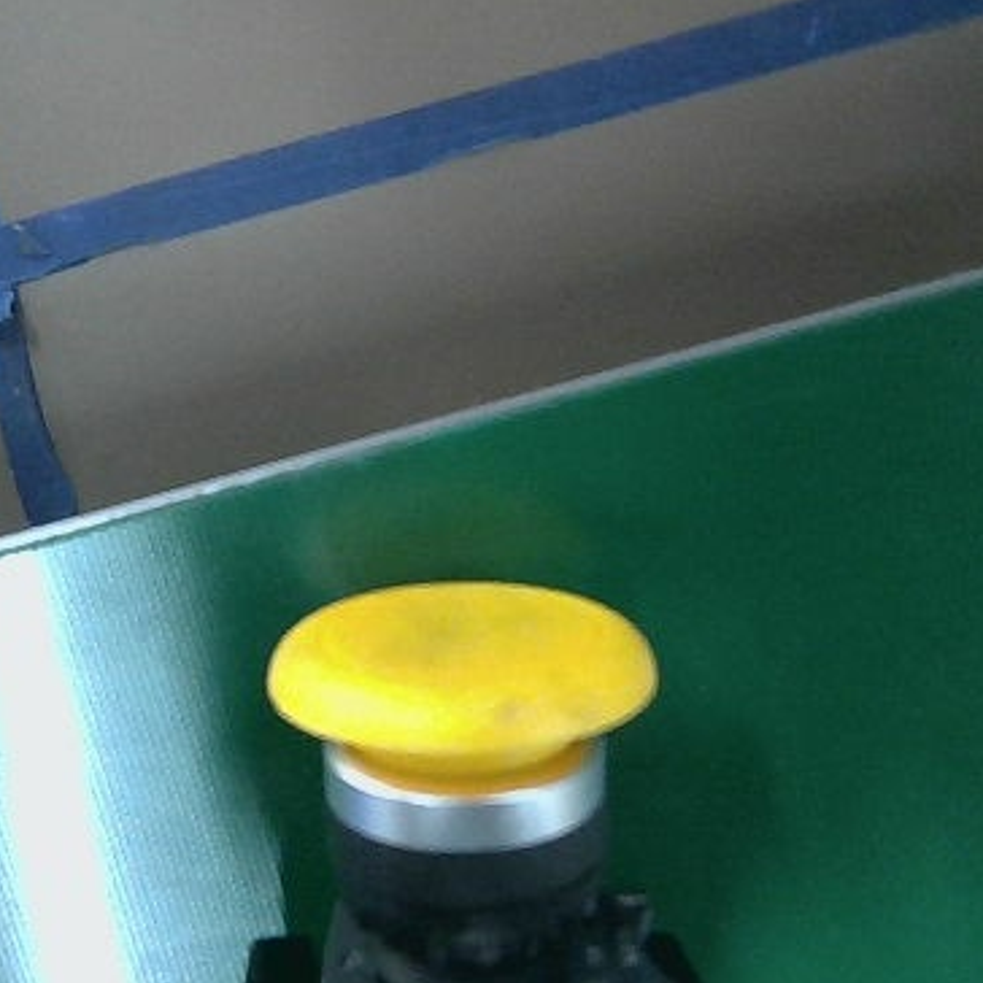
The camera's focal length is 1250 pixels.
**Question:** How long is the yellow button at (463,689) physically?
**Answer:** 4.3 cm, roughly.

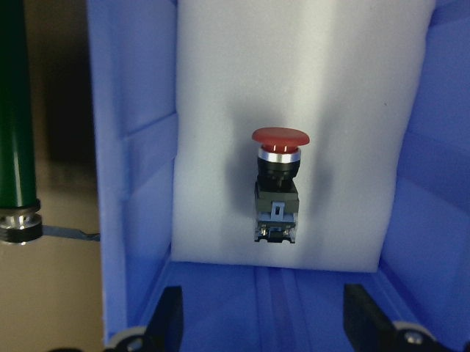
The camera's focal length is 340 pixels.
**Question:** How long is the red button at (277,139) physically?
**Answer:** 3.8 cm, roughly.

